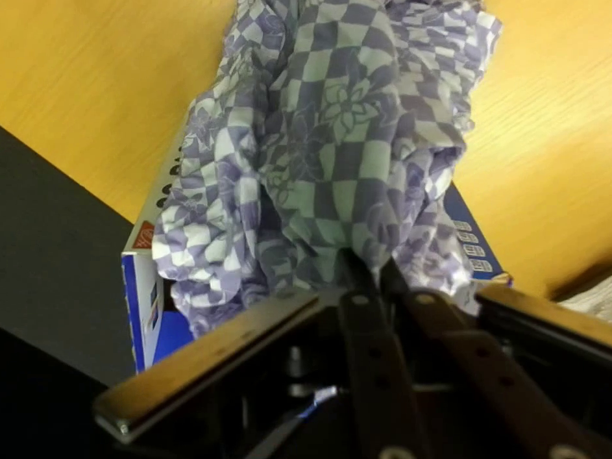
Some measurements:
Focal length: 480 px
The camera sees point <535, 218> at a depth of 54 cm.
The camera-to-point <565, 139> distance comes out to 48 cm.
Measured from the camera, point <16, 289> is 166 cm away.
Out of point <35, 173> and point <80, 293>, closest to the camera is point <35, 173>.
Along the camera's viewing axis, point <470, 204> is 53 cm out.
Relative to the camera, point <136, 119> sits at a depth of 47 cm.
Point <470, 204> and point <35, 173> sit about 129 cm from each other.
